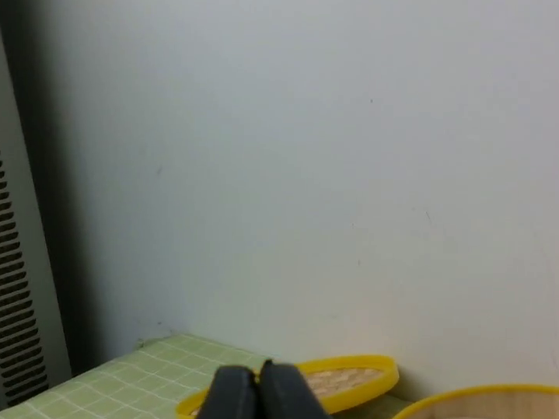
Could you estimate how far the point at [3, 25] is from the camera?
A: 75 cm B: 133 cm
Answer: B
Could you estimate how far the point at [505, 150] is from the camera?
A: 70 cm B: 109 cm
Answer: A
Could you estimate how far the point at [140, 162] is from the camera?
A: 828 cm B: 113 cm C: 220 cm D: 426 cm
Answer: B
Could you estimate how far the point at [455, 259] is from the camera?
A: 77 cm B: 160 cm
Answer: A
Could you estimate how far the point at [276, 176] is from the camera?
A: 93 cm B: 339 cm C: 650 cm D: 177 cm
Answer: A
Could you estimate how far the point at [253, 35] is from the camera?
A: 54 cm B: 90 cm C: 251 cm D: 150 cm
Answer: B
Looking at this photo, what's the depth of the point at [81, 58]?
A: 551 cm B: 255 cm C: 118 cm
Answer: C
